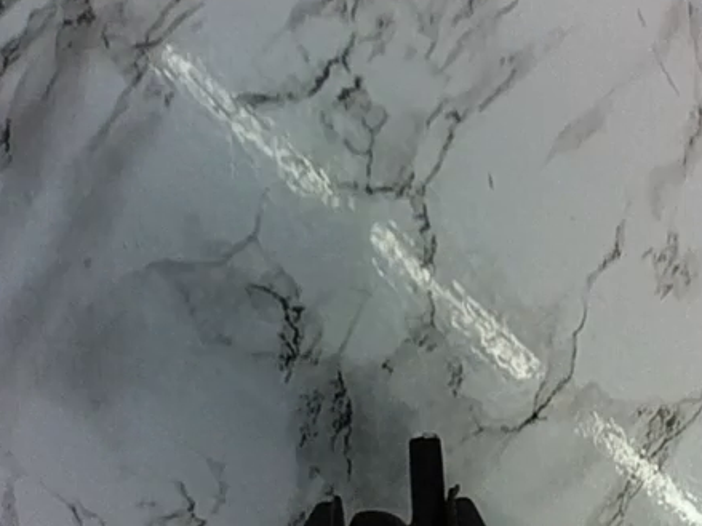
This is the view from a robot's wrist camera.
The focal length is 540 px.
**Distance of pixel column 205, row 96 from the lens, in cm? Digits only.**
11.4

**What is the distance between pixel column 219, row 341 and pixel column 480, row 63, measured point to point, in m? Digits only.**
0.086

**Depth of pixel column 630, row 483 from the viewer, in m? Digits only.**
0.121

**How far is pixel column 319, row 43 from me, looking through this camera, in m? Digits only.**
0.114

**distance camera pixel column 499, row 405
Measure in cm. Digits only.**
11.8

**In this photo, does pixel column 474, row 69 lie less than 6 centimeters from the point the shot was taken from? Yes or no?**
no

